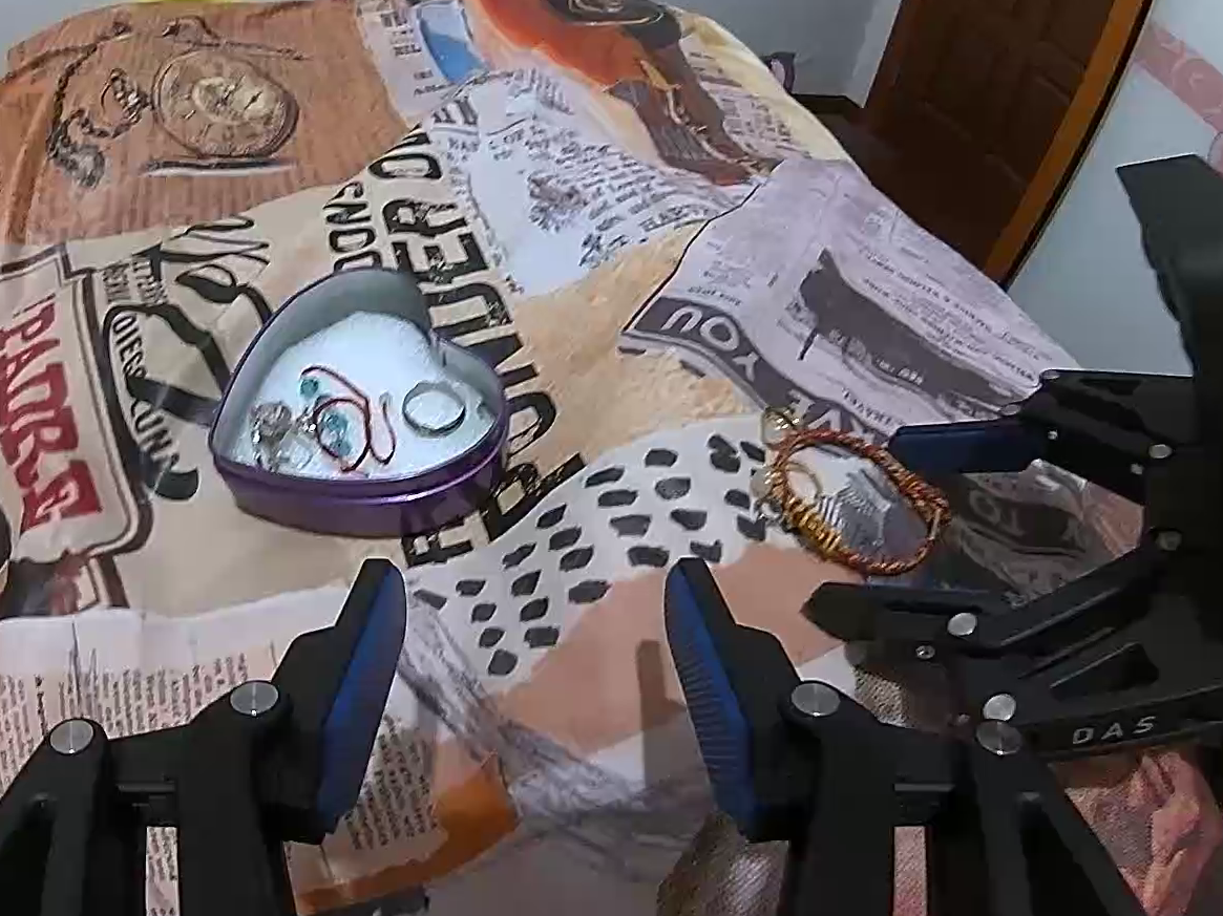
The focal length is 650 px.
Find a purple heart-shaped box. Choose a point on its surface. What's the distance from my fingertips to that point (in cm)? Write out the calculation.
Where the fingertips would meet: at (535, 580), depth: about 13.1 cm
Purple heart-shaped box: at (439, 496), depth: about 20.7 cm
Ahead = object depth - fingertip depth = 20.7 - 13.1 = 7.6 cm
Right of the fingertips: about -3.1 cm
Down from the fingertips: about -0.7 cm
Distance = sqrt(ahead^2 + right^2 + down^2) = sqrt(7.6^2 + (-3.1)^2 + (-0.7)^2) = 8.2 cm
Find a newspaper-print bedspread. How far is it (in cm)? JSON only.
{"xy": [602, 193], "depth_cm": 31.9}
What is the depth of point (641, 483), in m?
0.192
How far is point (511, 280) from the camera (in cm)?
29.0
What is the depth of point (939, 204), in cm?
169.9
